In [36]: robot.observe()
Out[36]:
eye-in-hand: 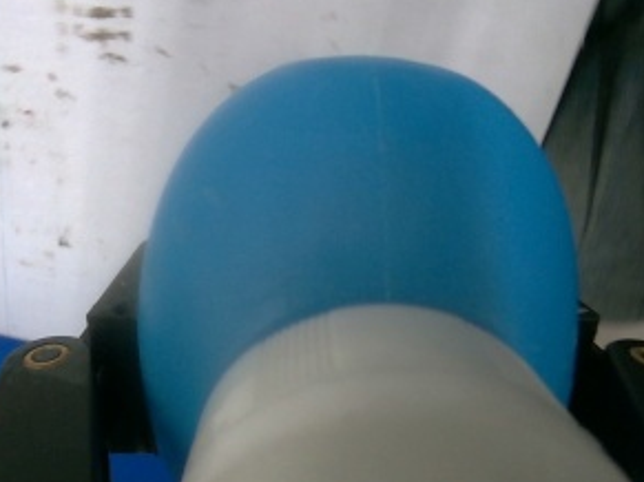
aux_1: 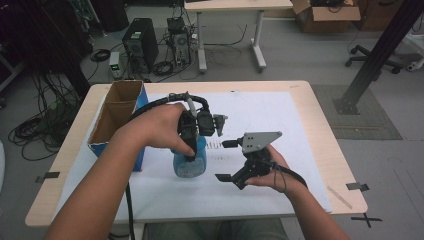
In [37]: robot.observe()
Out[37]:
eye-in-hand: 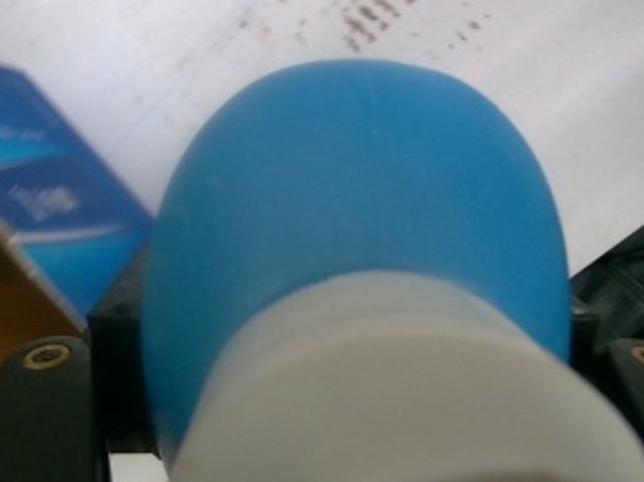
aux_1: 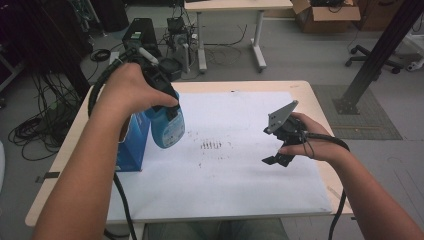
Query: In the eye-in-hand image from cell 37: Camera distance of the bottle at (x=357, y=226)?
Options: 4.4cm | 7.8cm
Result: 7.8cm
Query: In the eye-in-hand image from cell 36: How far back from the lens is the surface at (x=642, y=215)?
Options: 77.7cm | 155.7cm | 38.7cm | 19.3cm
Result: 38.7cm
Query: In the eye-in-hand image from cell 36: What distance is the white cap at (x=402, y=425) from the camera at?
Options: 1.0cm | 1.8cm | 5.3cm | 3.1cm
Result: 5.3cm
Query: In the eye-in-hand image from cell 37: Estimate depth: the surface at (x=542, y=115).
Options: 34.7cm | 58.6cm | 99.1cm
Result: 34.7cm
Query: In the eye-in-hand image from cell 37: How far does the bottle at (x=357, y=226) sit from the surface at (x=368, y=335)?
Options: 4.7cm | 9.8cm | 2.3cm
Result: 2.3cm
